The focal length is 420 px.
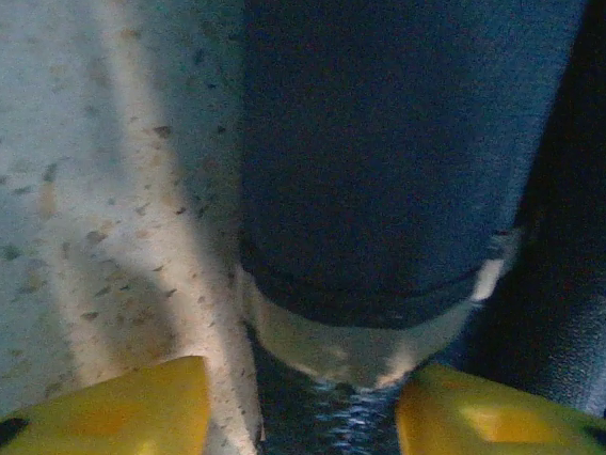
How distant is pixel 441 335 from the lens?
70 millimetres

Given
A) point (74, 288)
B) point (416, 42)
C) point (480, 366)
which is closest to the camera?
point (416, 42)

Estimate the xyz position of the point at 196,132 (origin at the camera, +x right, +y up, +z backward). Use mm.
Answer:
(-20, 18, -79)

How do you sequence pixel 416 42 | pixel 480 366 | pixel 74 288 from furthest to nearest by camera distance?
1. pixel 480 366
2. pixel 74 288
3. pixel 416 42

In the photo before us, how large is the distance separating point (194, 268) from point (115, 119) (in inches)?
1.39

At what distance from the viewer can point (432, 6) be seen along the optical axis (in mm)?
49

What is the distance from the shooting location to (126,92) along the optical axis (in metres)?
0.067

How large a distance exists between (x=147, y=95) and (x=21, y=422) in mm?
56

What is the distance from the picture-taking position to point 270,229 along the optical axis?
6.6 cm

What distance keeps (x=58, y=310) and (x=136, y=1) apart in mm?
53

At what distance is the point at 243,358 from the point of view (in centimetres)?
11.0

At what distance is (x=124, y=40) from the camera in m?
0.064

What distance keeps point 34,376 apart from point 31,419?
11 millimetres

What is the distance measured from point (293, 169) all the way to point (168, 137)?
0.028 metres

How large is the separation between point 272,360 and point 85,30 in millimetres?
62

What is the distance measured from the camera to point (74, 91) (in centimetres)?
6.2

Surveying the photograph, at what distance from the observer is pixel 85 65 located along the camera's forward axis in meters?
0.062

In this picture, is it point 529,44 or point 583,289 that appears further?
point 583,289

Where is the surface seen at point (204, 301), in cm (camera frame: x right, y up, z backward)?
(-2.2, -1.7, -9.4)

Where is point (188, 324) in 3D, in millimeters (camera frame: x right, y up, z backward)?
(-26, -22, -93)

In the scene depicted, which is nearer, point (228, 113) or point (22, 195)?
point (22, 195)

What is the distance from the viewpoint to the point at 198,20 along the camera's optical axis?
0.073 meters
